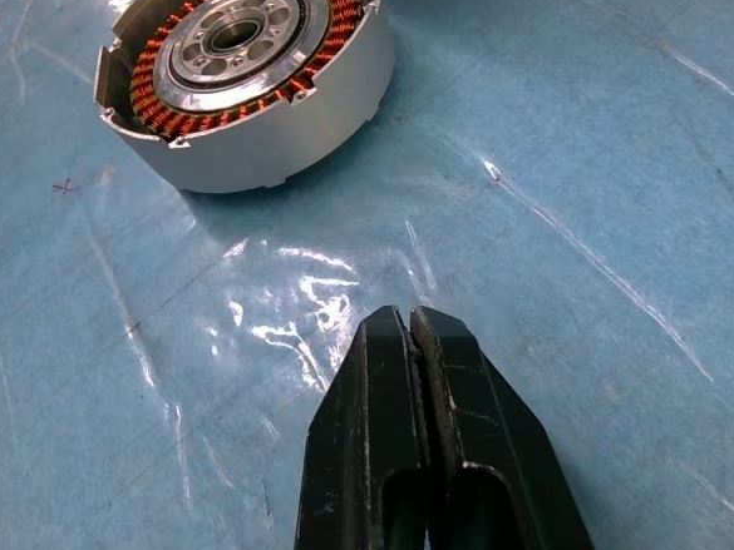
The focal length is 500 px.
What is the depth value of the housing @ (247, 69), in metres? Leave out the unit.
0.14
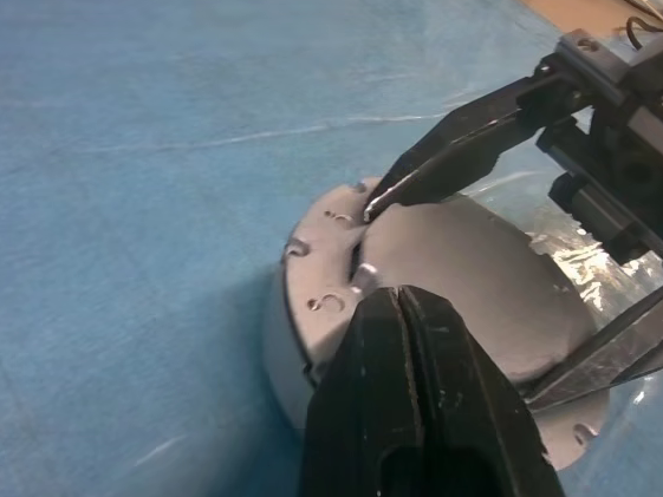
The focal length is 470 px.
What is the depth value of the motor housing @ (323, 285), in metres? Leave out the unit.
0.12
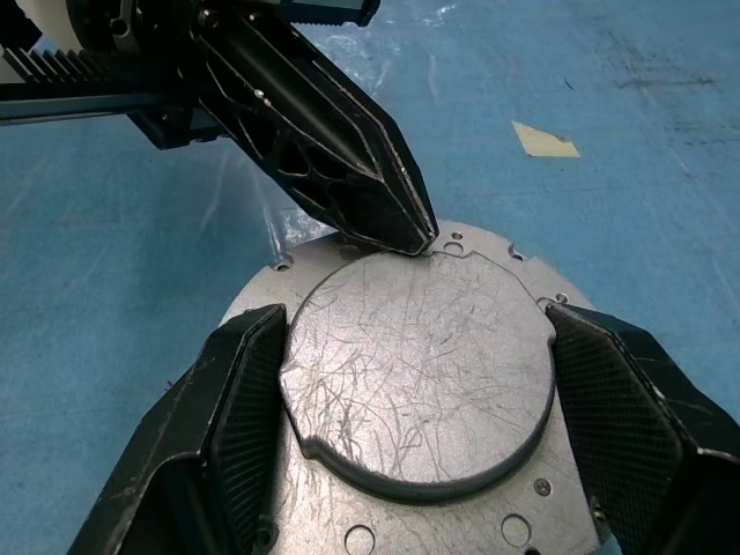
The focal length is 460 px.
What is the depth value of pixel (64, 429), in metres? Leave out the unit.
0.13
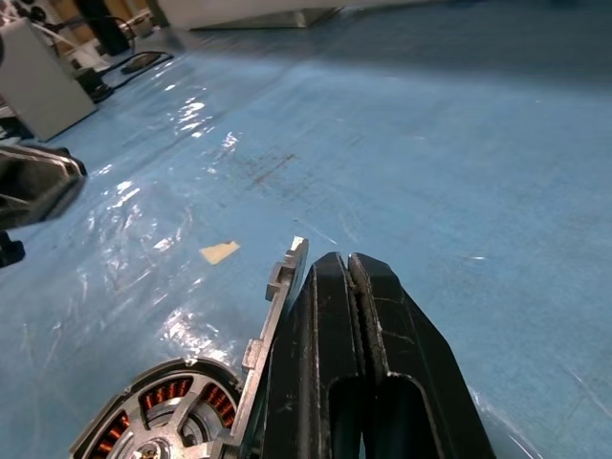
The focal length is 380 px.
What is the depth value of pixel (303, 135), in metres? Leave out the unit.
0.37
